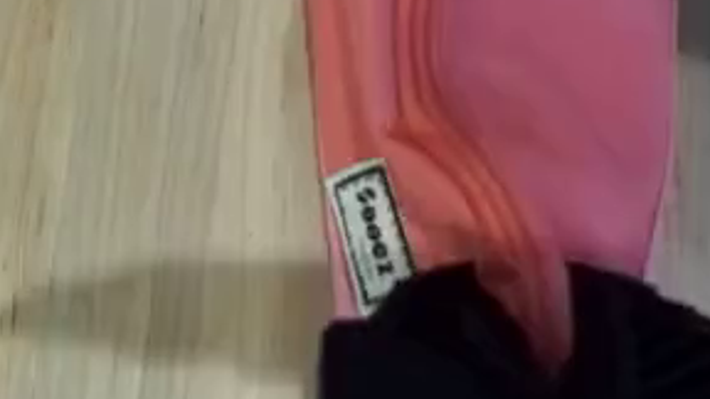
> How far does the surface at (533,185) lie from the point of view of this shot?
7.6 inches
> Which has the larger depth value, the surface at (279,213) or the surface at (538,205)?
the surface at (279,213)
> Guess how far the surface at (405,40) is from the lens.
7.7 inches
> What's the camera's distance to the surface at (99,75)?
10.7 inches
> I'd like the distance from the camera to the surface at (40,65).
10.8 inches
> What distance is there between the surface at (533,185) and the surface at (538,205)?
0.2 inches
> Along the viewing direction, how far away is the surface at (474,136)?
7.6 inches
